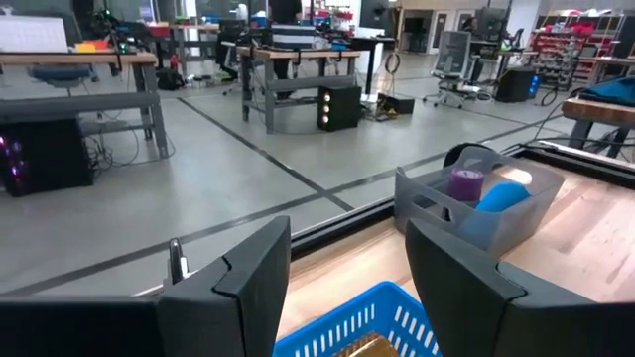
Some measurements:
Along the tool axis, the small blue basket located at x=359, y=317 sits beyond the tool tip by 0.092 m.
In the gripper's camera frame, the direction toward the small blue basket is down.
For the fingers to line up with the purple roll located at x=465, y=183, the hand should shift 0.196 m to the right.
The approach-axis offset between the TCP and the blue roll located at x=503, y=194 is 0.252 m.
In this image, the blue roll located at x=503, y=194 sits on the gripper's right.
